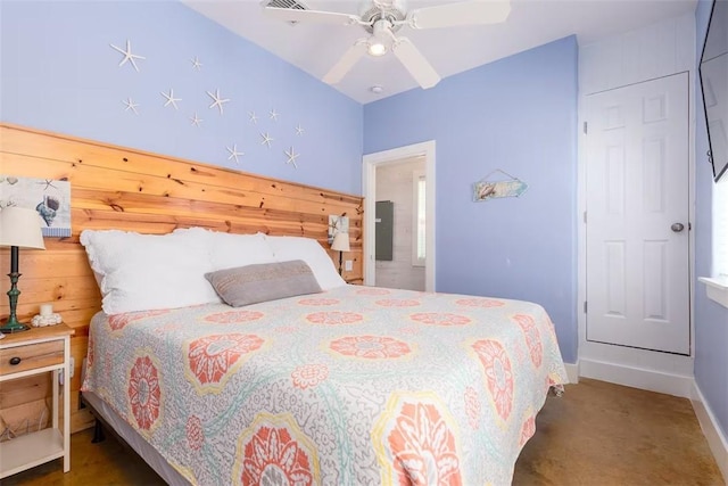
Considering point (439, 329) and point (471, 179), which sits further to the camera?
point (471, 179)

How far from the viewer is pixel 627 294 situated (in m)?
2.48

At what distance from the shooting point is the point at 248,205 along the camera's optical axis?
8.56 ft

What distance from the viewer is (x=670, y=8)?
2.23 metres

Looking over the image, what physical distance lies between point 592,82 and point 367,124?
81.5 inches

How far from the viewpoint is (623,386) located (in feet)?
7.93

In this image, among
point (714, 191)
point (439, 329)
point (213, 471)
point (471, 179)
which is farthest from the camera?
point (471, 179)

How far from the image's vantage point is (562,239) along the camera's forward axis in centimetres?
258

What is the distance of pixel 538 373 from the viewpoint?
1478mm

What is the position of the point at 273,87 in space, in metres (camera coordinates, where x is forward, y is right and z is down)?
(2.82, -0.76, -1.31)

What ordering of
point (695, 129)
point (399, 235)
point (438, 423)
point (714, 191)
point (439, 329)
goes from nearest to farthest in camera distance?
point (438, 423)
point (439, 329)
point (714, 191)
point (695, 129)
point (399, 235)

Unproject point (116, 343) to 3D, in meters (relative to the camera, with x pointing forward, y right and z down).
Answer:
(1.45, -1.07, 0.43)

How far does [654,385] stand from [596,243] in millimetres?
1047

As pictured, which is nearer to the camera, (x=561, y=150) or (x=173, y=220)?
(x=173, y=220)

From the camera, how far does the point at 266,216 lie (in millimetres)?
2744

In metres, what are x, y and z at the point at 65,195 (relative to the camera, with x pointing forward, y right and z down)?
(1.73, -1.54, -0.25)

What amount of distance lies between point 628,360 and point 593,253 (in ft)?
2.66

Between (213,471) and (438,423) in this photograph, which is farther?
(213,471)

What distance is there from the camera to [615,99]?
2541 mm

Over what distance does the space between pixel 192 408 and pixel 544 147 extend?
2848mm

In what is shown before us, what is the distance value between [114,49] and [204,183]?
87 centimetres

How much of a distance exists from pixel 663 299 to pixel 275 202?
2981mm

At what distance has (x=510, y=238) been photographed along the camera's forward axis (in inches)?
111
